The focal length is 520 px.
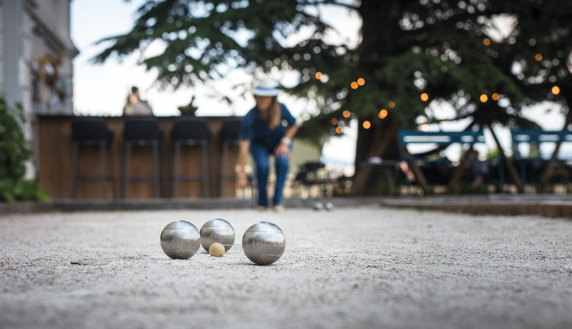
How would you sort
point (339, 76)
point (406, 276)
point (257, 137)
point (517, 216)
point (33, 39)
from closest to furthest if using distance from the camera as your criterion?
point (406, 276) → point (517, 216) → point (257, 137) → point (339, 76) → point (33, 39)

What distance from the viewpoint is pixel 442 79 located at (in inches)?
375

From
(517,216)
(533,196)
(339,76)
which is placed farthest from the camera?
(339,76)

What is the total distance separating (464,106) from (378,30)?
2484 mm

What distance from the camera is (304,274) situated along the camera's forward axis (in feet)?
6.55

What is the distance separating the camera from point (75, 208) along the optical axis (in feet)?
25.6

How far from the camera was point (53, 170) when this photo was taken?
896 centimetres

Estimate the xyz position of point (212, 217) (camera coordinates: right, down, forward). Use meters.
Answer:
(-0.84, 0.61, 5.97)

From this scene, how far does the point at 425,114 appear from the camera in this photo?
8.94 meters

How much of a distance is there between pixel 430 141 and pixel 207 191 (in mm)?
3981

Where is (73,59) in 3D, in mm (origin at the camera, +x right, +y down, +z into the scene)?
(-6035, -2975, 14918)

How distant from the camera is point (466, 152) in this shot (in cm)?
1085

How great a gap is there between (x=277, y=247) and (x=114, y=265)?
2.32 feet

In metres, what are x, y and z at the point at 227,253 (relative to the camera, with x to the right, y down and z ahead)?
(-0.31, 0.46, 2.74)

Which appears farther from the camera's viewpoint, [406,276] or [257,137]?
[257,137]

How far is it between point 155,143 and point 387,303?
7384 millimetres

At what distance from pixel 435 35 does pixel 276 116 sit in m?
4.65

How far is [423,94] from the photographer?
9970 mm

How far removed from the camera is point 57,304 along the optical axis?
151cm

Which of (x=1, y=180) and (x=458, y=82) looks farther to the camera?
(x=458, y=82)

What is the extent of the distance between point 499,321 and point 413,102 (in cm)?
803

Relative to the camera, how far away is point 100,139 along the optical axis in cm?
826

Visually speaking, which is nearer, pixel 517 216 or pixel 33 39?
pixel 517 216
